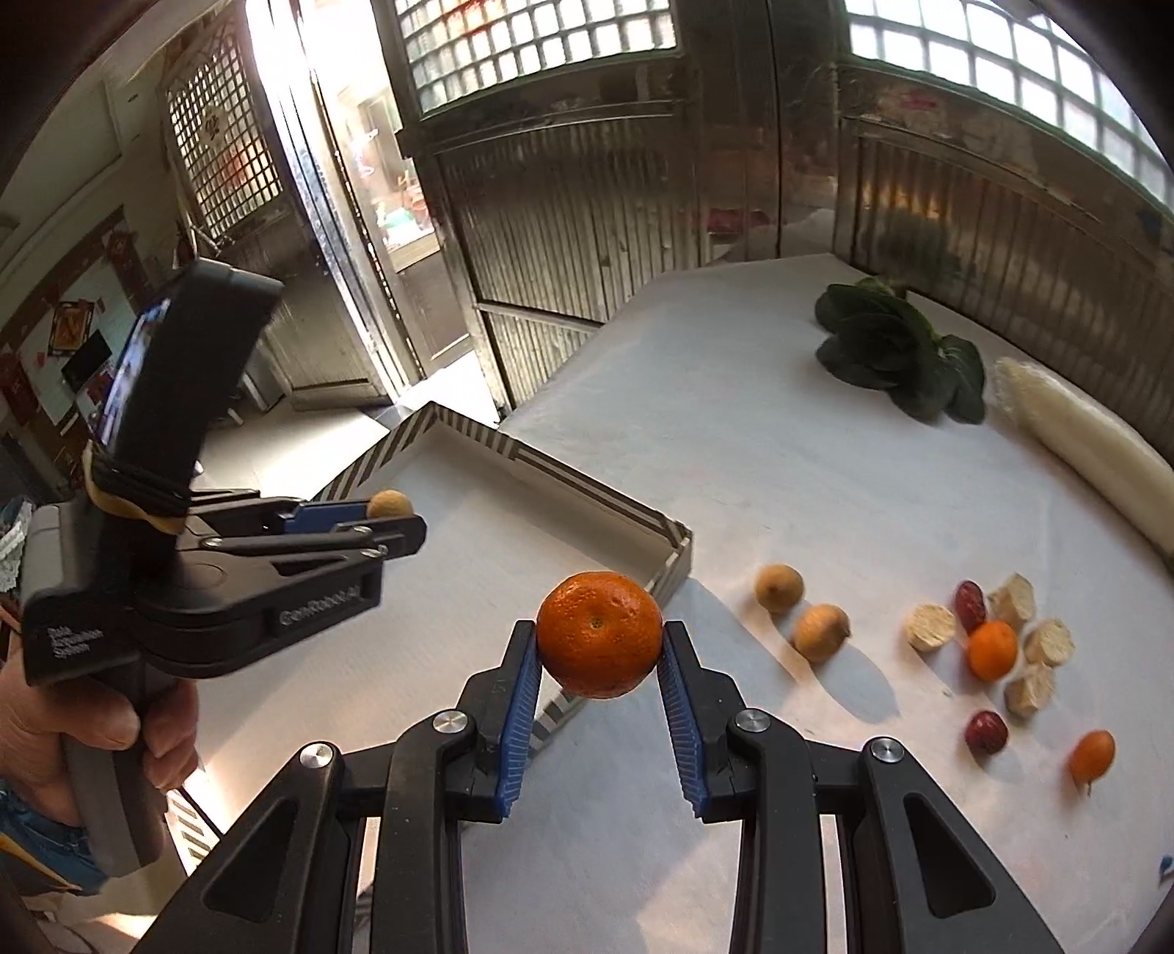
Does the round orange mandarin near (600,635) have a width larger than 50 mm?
No
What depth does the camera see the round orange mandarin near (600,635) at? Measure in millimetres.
104
